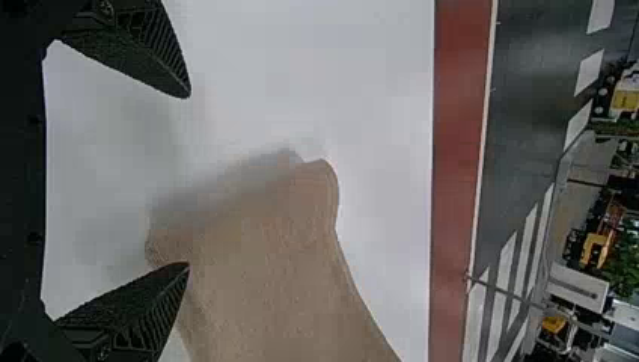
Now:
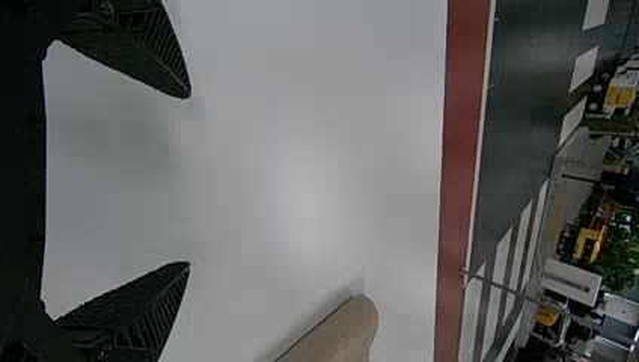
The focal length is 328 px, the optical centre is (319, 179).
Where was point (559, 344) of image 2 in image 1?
[567, 352]
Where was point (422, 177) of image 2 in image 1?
[412, 181]
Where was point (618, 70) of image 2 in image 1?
[624, 73]
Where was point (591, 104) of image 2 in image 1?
[597, 108]
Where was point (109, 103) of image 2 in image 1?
[72, 106]
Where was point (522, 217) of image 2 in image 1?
[526, 222]
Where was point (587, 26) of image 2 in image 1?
[591, 29]
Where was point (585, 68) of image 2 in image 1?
[590, 71]
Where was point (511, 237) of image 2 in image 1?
[516, 242]
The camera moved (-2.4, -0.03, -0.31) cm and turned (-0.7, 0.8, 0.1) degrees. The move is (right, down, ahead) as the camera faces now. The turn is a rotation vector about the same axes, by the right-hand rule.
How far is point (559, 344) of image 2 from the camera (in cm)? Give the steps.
In image 1: (567, 352)
Lens distortion: small
With the camera's turn undone = (567, 352) rotated by (0.7, -0.8, -0.1) degrees = (559, 345)
Disparity in y = 345 - 344 = 1 px, too small to triangulate
Depth ≈ 673.7 cm
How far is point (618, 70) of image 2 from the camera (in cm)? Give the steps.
In image 1: (624, 73)
Lens distortion: small
With the camera's turn undone = (624, 73) rotated by (0.7, -0.8, -0.1) degrees = (617, 69)
Disparity in x = 617 - 618 = -1 px, too small to triangulate
Depth ≈ 697.3 cm
